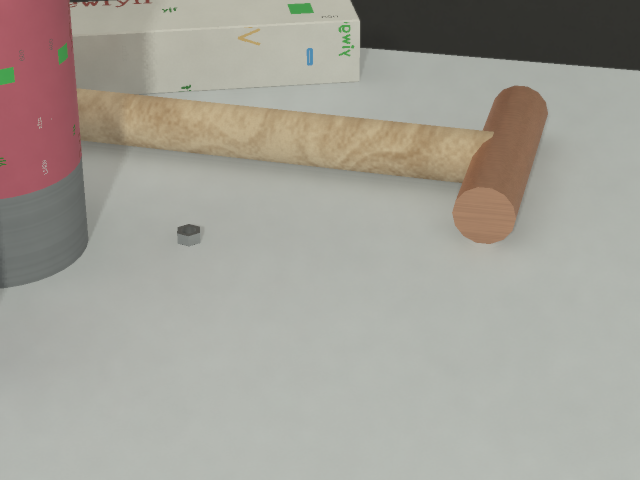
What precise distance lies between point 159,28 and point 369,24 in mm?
396

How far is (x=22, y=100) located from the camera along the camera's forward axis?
0.60 metres

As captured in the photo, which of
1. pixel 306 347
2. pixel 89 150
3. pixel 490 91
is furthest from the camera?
pixel 490 91

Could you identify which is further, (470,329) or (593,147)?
(593,147)

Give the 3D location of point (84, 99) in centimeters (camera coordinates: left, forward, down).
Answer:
(11.1, 73.9, -6.6)

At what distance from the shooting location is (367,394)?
1.862 feet

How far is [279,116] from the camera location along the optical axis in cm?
71.9

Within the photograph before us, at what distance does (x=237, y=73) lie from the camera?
80.5 cm

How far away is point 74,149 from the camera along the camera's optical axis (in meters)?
0.64

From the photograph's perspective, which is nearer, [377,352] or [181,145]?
[377,352]

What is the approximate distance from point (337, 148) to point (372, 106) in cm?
8.6

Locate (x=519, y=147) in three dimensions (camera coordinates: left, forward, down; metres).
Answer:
(-0.088, 0.693, -0.041)

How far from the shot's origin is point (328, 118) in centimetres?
71.6

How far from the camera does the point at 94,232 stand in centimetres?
67.4

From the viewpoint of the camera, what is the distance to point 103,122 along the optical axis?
28.92 inches

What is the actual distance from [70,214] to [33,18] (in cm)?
8.9

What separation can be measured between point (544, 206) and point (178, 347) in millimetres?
191

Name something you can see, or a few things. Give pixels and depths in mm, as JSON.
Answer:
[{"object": "hammer", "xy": [345, 144], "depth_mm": 709}]
